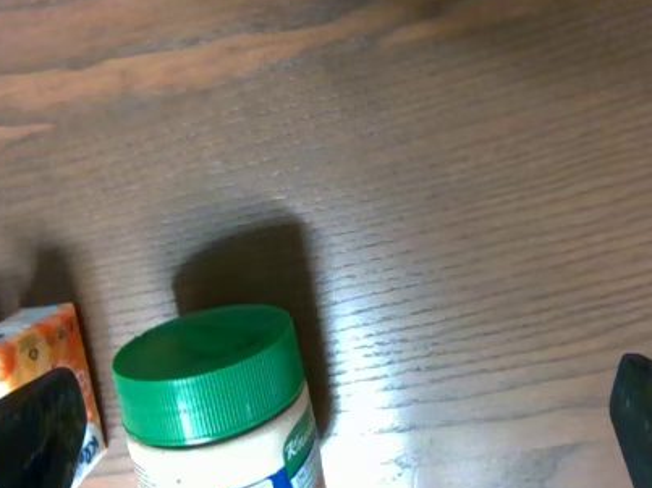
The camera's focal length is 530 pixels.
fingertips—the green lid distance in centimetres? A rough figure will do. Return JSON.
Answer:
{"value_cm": 8}
